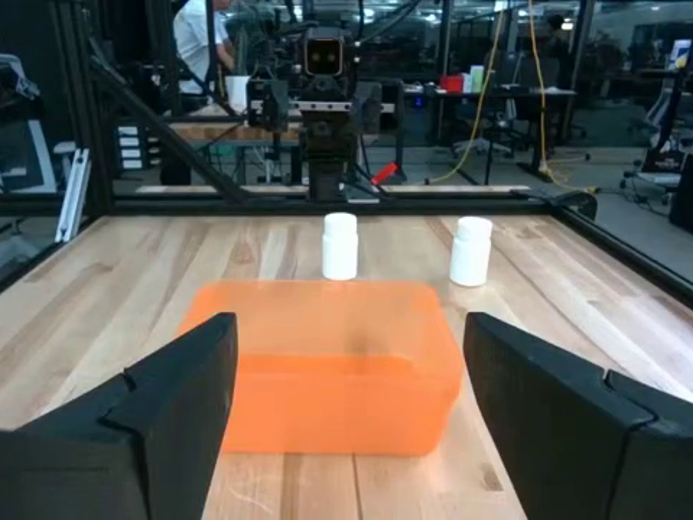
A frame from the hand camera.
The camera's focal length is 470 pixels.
Taking depth into account, the spot at pixel (x=44, y=395) and the basket @ (x=350, y=330) are 24.3 centimetres apart.
The basket @ (x=350, y=330) appears at a camera distance of 39.6 centimetres.
In camera coordinates, the spot at pixel (x=487, y=452) has a depth of 30.9 centimetres.
